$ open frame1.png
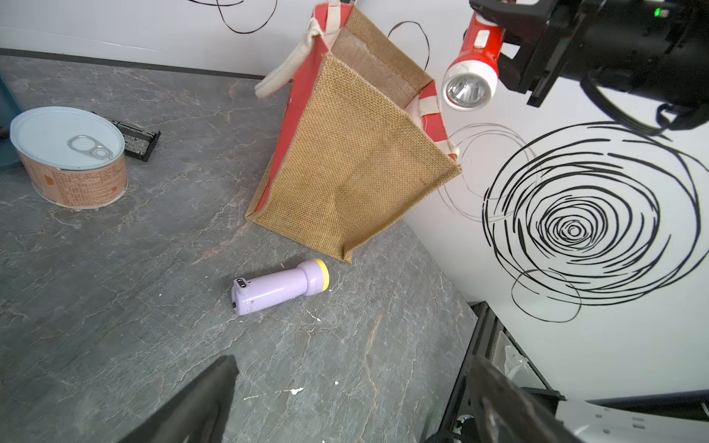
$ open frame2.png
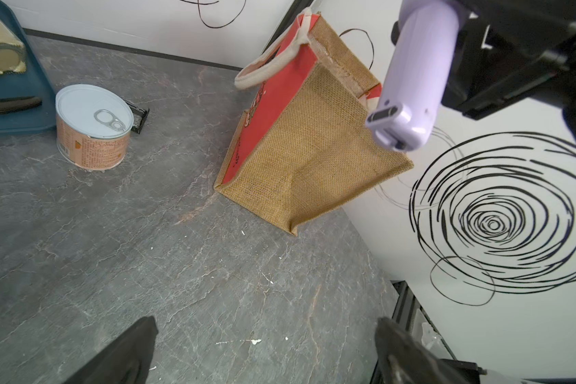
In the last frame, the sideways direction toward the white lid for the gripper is left.
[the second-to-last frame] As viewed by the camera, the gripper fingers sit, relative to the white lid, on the right.
